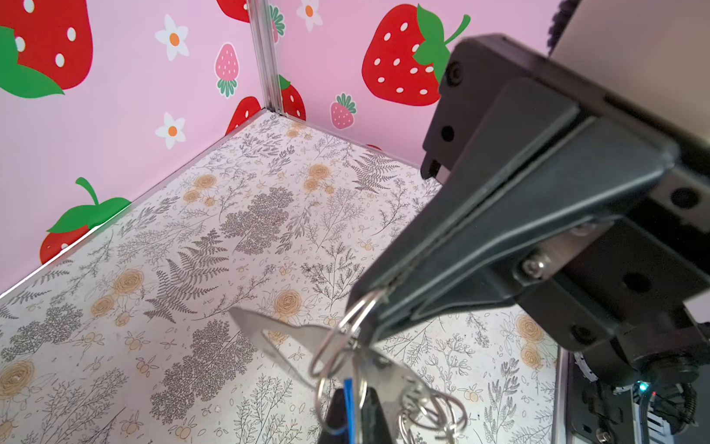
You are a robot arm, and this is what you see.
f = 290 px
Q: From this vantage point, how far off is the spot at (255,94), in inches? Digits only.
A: 29.3
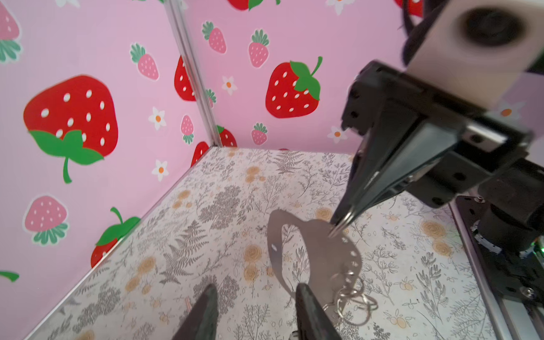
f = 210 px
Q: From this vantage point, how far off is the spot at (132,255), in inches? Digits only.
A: 18.4
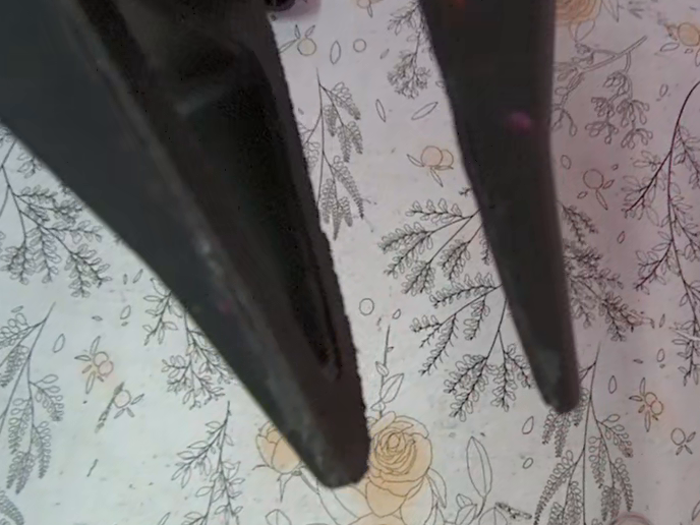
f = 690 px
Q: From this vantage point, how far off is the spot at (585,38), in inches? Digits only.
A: 12.5
